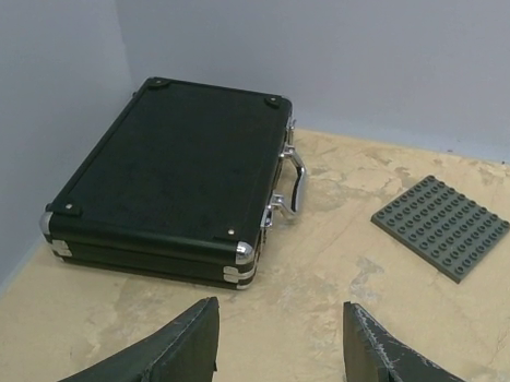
the black case camera depth: 426 mm
straight-line distance the grey studded plate near x=451, y=231 to the black case near x=172, y=199: 322 mm
the black case span across: 242 mm
